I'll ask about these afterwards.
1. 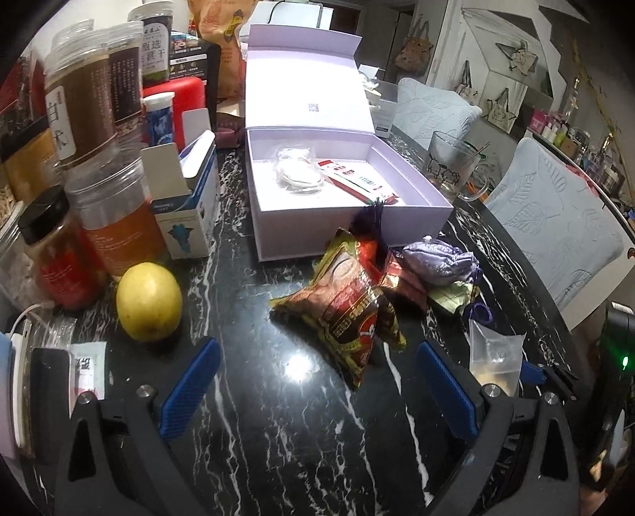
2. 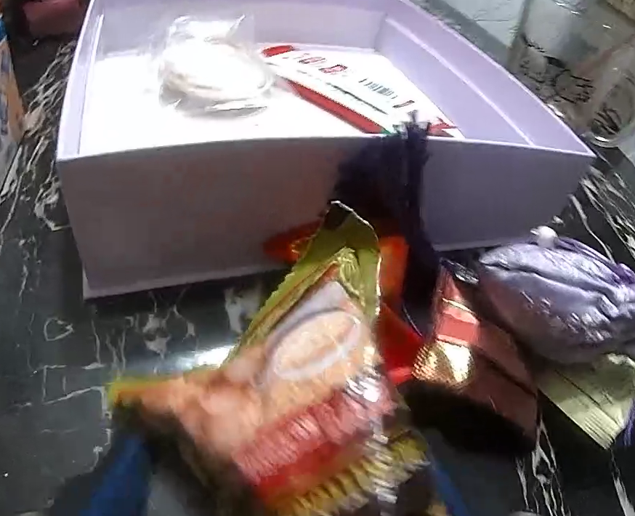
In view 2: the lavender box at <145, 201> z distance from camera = 4.9 inches
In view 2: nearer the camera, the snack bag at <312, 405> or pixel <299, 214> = the snack bag at <312, 405>
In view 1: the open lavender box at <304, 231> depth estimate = 8.7 inches
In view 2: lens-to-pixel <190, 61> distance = 9.1 inches
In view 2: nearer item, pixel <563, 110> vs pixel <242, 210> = pixel <242, 210>
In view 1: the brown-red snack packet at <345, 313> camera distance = 6.0 inches
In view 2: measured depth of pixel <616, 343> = 4.8 inches
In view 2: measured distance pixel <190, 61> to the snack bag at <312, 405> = 8.7 inches
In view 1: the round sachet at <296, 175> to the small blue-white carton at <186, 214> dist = 6.8 inches
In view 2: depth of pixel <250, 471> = 2.9 inches
